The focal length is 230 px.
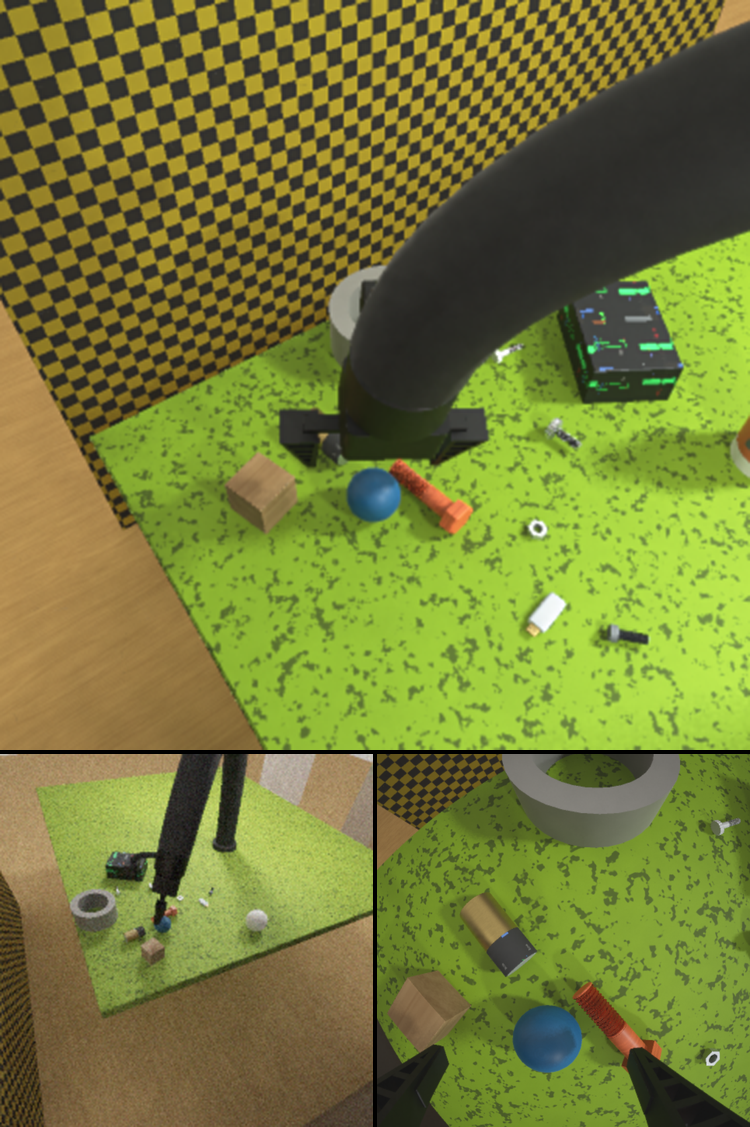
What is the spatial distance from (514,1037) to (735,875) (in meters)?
0.20

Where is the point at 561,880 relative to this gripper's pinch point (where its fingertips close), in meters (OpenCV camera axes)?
(0.012, -0.095, 0.060)

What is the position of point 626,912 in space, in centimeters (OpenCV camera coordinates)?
(4.3, -1.9, 15.3)

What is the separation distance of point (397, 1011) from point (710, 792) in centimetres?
29.7

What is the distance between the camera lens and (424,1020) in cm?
12.5

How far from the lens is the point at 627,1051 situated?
0.14 m

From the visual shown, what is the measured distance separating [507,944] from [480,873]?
0.211 feet

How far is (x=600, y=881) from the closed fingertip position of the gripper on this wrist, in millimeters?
117

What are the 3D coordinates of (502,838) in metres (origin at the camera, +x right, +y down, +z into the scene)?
(-0.045, -0.076, 0.158)

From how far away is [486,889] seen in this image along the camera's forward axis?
0.16 meters

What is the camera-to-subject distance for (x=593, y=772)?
0.15 meters

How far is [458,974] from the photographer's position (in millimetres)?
162

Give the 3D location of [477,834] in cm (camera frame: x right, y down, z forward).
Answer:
(-6.6, -8.2, 15.9)

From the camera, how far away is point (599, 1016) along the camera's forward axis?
0.14m

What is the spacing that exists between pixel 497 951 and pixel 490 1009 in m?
0.05

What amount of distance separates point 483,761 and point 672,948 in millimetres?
564

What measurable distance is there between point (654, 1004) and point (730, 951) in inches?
2.88

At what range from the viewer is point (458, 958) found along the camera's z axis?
162mm

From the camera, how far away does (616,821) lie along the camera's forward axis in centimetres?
11.4

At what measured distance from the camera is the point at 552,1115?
0.522ft
